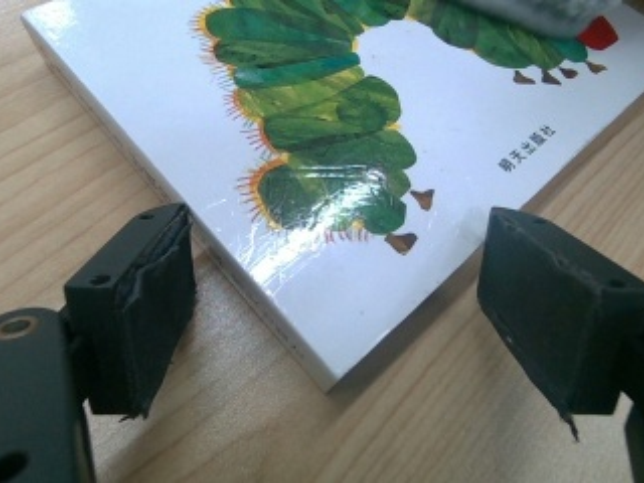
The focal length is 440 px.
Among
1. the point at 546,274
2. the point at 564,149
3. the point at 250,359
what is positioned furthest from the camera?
the point at 564,149

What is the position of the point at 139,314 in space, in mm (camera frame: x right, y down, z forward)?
(-29, 12, 69)

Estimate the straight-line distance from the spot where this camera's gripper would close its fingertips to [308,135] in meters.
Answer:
0.023

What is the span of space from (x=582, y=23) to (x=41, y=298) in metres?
0.178

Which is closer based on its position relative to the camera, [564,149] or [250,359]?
[250,359]

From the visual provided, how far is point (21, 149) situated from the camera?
115mm

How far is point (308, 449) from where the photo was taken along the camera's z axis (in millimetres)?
91

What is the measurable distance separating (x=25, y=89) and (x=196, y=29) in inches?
2.11

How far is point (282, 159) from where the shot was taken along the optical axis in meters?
0.106

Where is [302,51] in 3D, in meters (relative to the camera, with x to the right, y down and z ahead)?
(-0.006, -0.054, 0.124)

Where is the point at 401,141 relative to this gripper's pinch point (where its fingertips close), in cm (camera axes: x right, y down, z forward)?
(1.9, -2.1, 0.6)

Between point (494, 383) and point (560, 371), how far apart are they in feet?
0.106

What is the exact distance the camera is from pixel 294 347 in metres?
0.093

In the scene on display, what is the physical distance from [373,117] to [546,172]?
0.159 ft

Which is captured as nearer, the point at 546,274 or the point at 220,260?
the point at 546,274

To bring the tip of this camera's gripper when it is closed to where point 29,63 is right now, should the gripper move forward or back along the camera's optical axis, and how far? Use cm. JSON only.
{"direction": "forward", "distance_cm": 2.1}

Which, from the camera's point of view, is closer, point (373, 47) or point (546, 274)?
point (546, 274)

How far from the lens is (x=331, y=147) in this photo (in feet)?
0.360

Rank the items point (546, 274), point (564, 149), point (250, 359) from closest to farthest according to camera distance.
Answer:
point (546, 274) → point (250, 359) → point (564, 149)

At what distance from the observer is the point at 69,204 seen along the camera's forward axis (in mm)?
109

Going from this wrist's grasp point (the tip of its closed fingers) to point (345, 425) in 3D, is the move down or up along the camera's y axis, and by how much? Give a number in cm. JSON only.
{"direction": "down", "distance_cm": 4.4}

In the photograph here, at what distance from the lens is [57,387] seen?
0.172 ft

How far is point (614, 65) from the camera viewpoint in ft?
0.476

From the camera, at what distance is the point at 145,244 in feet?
0.244

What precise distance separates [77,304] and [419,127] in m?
0.092

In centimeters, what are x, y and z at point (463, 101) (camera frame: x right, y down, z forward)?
(4.0, -4.0, 12.5)

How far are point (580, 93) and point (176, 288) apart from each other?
13.1 cm
